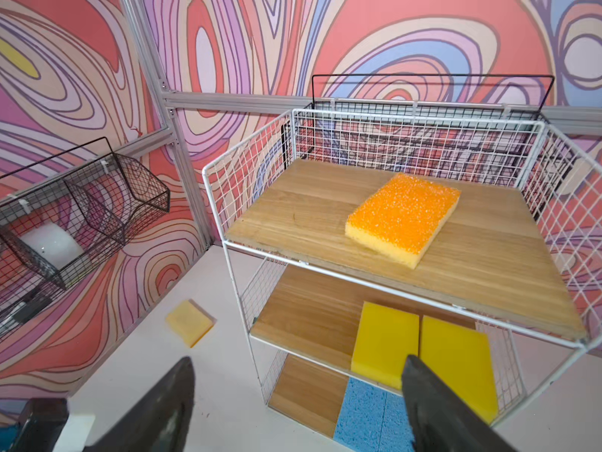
Question: Is the top tier less than 8.8cm from where the fingers end?
1: No
2: Yes
Answer: 1

Question: from the fingertips, is the rectangular orange sponge at (395, 223) under 30cm away
1: No
2: Yes
Answer: 2

